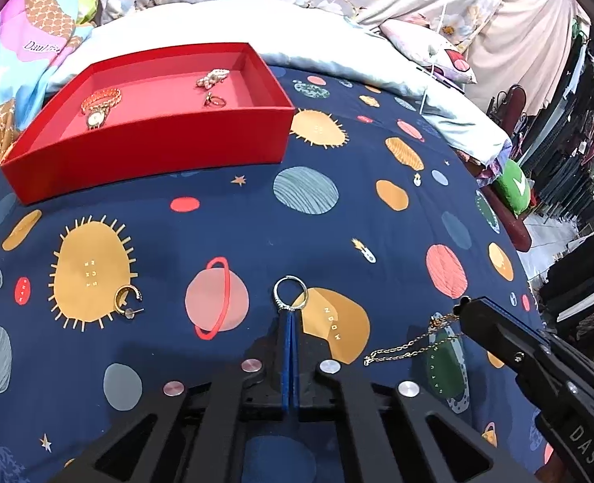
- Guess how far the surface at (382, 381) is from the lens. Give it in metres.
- 0.120 m.
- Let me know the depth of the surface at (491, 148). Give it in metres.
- 0.520 m.
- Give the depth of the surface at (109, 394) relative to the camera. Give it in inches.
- 3.2 in.
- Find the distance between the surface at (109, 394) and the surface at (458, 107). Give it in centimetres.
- 75.2 cm.
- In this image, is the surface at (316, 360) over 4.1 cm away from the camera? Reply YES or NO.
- YES.
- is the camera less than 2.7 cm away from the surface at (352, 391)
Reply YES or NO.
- NO.
